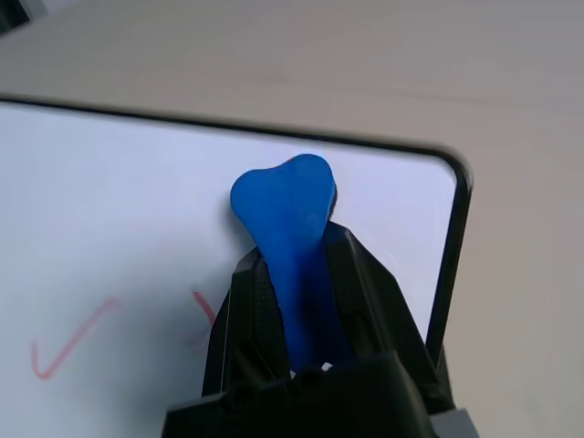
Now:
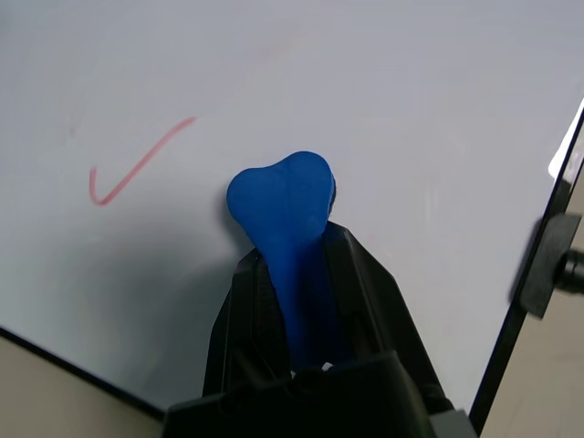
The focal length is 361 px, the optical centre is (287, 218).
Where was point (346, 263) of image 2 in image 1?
on the gripper
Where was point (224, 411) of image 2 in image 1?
on the gripper
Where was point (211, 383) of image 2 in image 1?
on the gripper
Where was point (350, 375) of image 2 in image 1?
on the gripper
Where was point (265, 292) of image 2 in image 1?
on the gripper
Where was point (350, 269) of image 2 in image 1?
on the gripper
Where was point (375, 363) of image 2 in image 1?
on the gripper
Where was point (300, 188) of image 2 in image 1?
moved
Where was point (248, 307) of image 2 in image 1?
on the gripper
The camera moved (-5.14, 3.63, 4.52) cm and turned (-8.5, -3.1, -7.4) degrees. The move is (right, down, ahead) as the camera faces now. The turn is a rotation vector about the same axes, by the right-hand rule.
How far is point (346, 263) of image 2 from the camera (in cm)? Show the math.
Match in image 1: it moves with the camera, so can't triangulate
Estimated depth ≈ 9.9 cm
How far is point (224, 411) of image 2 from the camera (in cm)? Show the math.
Match in image 1: it moves with the camera, so can't triangulate
Estimated depth ≈ 6.5 cm
